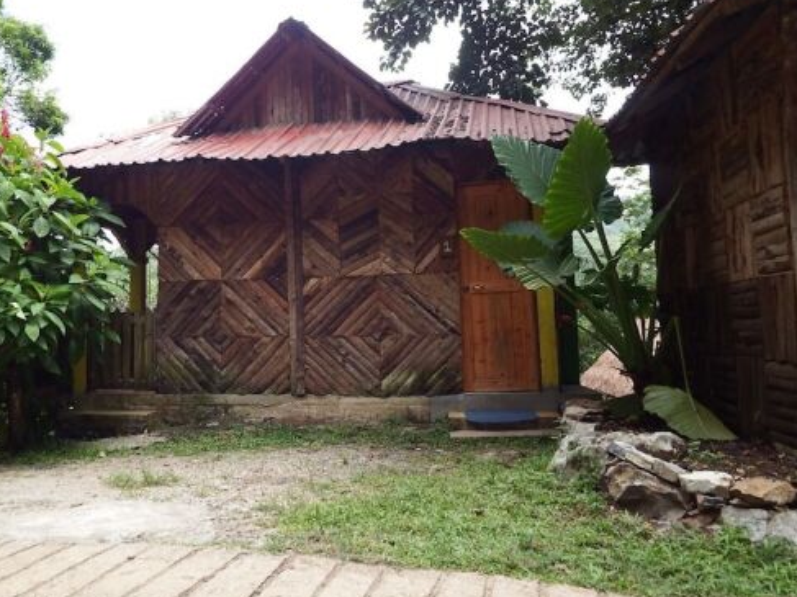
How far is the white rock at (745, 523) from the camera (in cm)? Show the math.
Edges: (719, 517), (768, 528)
True span ≈ 22.7 cm
Span in the image = √((768 − 719)² + (528 − 517)²) = 50 px
Focal length ≈ 720 px
Depth = focal length × true span / span in the image = 720 × 22.7 / 50 = 326.9 cm
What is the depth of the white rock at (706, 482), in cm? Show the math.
Edges: (679, 480), (732, 484)
True span ≈ 25.6 cm
Span in the image = √((732 − 679)² + (484 − 480)²) = 53 px
Depth = focal length × true span / span in the image = 720 × 25.6 / 53 = 347.8 cm
